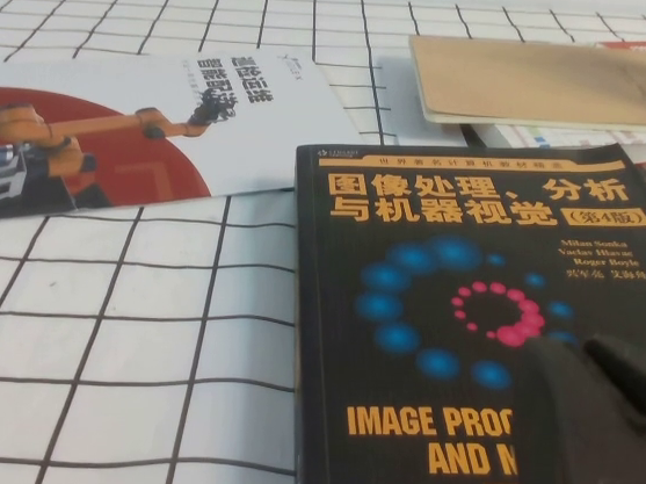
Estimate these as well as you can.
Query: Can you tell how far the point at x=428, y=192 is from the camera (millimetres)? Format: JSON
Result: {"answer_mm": 368}
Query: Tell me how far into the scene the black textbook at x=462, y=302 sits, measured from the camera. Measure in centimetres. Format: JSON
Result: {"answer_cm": 29.9}
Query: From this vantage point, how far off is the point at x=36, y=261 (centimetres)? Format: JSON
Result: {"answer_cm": 35.5}
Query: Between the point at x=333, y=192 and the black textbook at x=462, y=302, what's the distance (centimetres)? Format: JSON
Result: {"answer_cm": 9.9}
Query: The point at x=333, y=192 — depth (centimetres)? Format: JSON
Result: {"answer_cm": 36.5}
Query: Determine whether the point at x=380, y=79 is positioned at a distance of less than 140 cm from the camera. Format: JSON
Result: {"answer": true}
